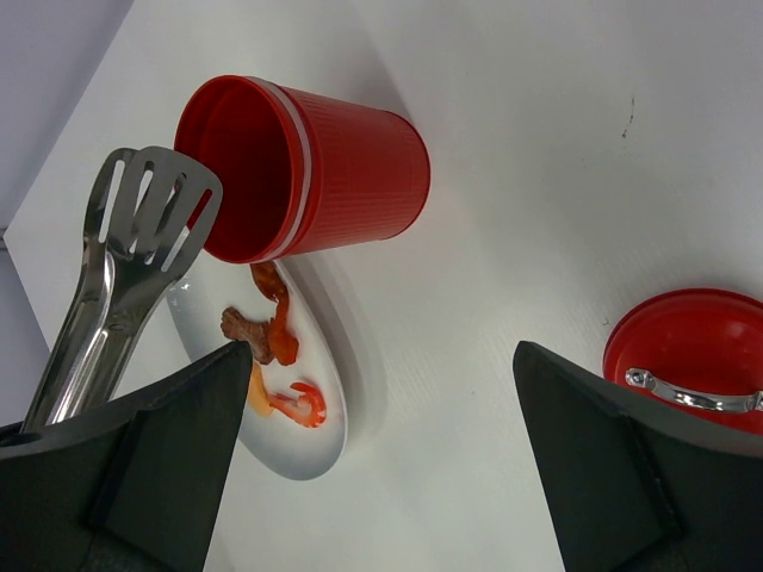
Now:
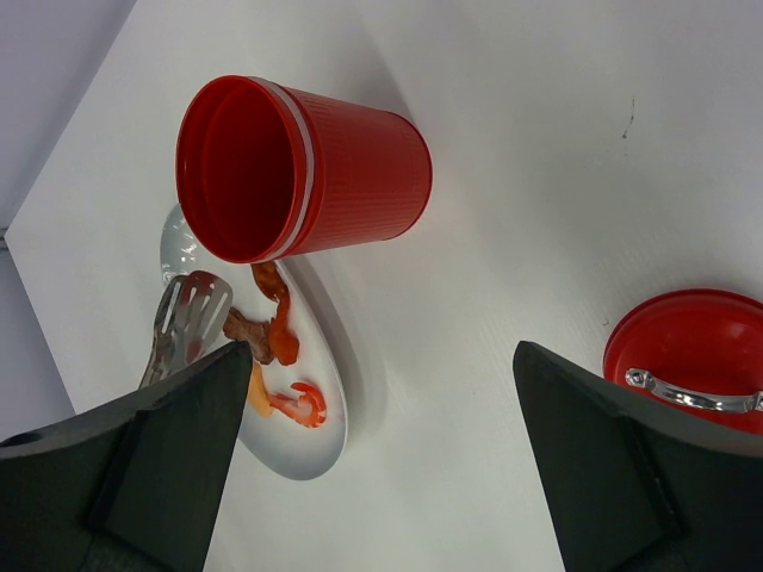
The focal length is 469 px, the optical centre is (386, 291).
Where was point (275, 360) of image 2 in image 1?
[275, 360]
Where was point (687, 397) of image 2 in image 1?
[687, 397]
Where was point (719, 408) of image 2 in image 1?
[719, 408]
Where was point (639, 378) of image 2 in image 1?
[639, 378]
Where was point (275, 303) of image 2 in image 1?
[275, 303]
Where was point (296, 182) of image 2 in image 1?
[293, 183]
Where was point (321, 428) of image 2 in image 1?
[321, 428]
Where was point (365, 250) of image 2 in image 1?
[364, 250]
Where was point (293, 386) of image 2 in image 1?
[293, 386]
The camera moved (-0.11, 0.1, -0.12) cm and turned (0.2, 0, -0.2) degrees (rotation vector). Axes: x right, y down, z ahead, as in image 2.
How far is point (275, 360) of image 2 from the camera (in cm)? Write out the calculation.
Match in image 1: (275, 360)
Lens distortion: small
With the camera's turn undone = (275, 360) rotated by (-0.2, 0, 0.2) degrees = (275, 361)
Shift in y = 361 − 360 = 1 px, too small to triangulate
Estimated depth ≈ 48.6 cm
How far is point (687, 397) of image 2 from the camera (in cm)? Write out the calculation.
Match in image 1: (687, 397)
Lens distortion: small
With the camera's turn undone = (687, 397) rotated by (-0.2, 0, 0.2) degrees = (687, 400)
Shift in y = 400 − 397 = 3 px, too small to triangulate
Estimated depth ≈ 25.9 cm
